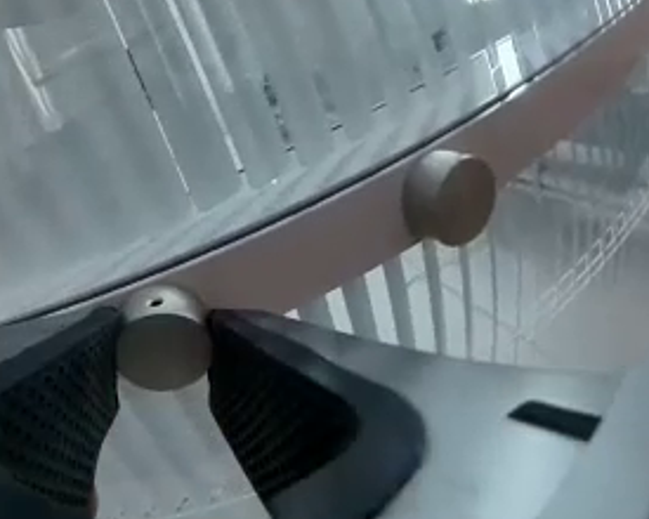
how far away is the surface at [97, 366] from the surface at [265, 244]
58 millimetres or so.
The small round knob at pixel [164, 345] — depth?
Maybe 99 millimetres.
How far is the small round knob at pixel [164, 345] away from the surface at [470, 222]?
I get 99 millimetres.
